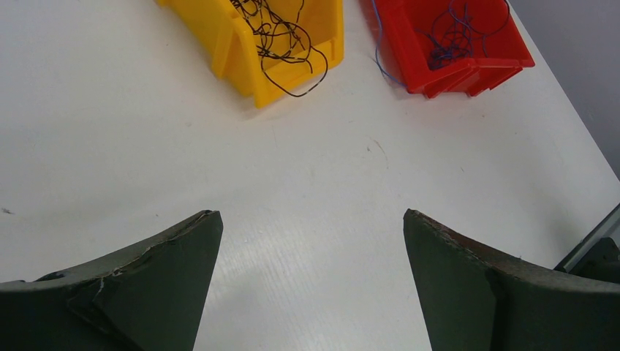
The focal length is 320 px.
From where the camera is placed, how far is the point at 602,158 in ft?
1.809

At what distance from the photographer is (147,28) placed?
0.925ft

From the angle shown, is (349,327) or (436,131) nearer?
(349,327)

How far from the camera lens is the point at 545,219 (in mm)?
429

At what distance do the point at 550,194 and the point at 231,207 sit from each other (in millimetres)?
450

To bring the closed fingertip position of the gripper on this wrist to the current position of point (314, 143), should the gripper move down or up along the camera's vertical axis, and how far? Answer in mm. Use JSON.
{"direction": "up", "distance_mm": 54}

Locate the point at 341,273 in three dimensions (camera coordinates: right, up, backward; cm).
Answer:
(2.4, -8.4, -28.2)

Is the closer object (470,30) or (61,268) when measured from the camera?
(61,268)

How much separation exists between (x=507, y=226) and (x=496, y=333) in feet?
1.233

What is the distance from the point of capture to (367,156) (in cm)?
33.7

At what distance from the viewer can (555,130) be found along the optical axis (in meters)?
0.516

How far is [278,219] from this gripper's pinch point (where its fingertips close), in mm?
130

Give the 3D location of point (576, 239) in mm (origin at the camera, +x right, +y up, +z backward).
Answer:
(371, -85, -443)

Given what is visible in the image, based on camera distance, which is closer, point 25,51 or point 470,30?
point 25,51

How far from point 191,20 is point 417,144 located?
27.0cm

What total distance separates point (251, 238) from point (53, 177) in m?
0.146

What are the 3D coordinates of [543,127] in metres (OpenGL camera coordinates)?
(0.369, 0.083, -0.505)

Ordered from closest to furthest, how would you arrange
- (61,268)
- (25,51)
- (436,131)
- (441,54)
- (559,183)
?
(61,268) → (25,51) → (436,131) → (441,54) → (559,183)

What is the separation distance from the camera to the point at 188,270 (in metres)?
0.113

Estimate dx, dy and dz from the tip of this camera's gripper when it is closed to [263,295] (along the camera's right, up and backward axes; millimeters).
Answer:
(-39, -73, -101)

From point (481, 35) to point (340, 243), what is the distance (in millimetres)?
355

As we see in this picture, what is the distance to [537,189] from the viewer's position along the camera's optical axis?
1.454 ft

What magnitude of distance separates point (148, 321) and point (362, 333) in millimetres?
226

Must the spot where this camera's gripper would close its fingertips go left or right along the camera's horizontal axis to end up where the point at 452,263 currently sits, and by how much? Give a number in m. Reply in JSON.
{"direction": "right", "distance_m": 0.044}

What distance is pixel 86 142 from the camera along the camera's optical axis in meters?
0.233

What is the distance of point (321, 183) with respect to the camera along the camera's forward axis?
30.4cm

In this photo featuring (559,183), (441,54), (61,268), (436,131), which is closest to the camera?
(61,268)
